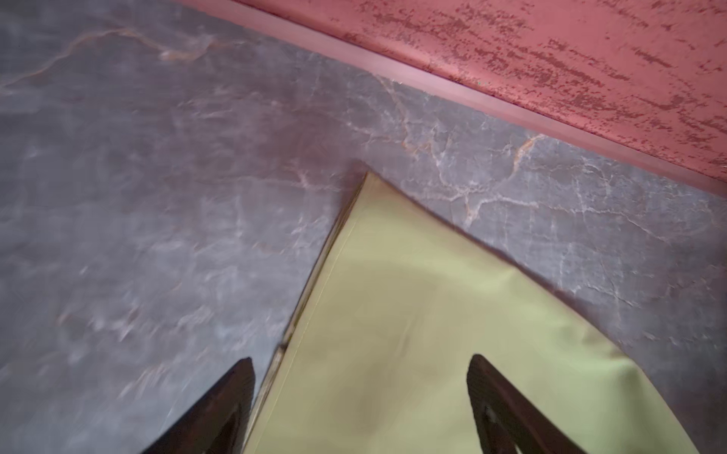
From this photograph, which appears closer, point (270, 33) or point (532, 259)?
point (270, 33)

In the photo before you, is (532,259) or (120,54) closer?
(120,54)

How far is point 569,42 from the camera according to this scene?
7.08 inches

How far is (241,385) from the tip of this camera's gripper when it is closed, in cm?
4.1

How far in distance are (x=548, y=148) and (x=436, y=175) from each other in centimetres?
11.8

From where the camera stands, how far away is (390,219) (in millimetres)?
196

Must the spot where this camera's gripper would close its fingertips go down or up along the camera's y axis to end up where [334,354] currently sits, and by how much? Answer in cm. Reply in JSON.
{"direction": "down", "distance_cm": 3.5}

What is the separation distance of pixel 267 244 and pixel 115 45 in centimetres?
15.5

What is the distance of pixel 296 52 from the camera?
0.19 meters

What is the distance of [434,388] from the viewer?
7.62 inches

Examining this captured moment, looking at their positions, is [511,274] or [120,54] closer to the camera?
[120,54]

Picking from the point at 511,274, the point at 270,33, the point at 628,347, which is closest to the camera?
the point at 270,33

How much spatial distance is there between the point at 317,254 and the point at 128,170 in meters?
0.13

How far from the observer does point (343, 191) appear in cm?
19.0

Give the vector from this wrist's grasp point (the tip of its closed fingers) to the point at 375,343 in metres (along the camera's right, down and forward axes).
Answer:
(0.010, 0.031, 0.091)

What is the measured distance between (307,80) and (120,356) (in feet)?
0.68

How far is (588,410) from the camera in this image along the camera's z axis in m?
0.22

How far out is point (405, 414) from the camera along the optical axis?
0.614ft

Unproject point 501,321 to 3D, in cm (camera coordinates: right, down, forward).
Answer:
(11.6, 7.4, 21.1)

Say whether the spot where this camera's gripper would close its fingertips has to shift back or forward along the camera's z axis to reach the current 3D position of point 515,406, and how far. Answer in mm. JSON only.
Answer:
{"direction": "back", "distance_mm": 26}

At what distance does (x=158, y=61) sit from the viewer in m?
0.17

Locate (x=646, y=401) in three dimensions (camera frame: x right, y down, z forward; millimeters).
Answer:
(262, 151, 233)

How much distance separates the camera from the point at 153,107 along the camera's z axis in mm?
166

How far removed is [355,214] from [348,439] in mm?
147

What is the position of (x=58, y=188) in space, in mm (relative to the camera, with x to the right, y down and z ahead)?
(-180, -20, 152)

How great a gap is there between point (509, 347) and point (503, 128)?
0.576 feet

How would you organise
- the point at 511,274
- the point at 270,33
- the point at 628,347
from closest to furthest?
the point at 270,33 < the point at 511,274 < the point at 628,347
